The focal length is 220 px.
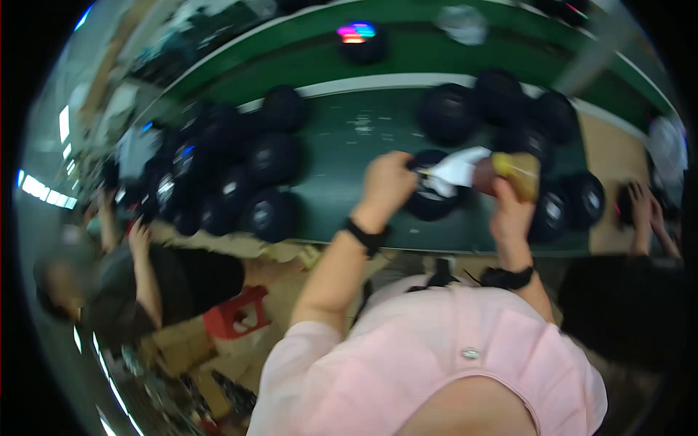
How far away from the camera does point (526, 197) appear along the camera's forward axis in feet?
0.80

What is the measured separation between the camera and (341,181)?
52.8 cm

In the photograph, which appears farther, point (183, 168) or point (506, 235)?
point (183, 168)

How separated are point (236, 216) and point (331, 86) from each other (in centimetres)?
42.5

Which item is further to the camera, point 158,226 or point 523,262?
point 158,226

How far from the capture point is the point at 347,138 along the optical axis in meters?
0.52

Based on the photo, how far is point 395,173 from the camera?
1.115 feet

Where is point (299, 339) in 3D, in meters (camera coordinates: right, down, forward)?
(-0.070, 0.140, 0.230)

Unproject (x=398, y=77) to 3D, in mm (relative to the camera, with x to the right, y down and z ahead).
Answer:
(91, -330, 432)

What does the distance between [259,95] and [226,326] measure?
134.4 cm

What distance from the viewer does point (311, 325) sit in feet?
0.84

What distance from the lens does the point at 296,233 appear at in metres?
0.53

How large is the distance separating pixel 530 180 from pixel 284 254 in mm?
1429

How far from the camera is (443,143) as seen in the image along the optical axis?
0.46 m

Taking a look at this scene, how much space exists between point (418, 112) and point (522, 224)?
0.33 m

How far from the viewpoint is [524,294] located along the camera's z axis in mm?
266

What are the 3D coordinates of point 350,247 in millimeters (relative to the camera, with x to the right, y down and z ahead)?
(-12, 40, 325)

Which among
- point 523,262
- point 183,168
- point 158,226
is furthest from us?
point 158,226

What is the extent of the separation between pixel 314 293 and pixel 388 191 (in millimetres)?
189

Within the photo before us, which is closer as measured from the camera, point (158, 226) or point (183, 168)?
point (183, 168)

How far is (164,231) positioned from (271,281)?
3.072ft

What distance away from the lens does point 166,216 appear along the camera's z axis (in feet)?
2.08

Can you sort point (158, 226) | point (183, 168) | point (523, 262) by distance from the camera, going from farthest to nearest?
1. point (158, 226)
2. point (183, 168)
3. point (523, 262)
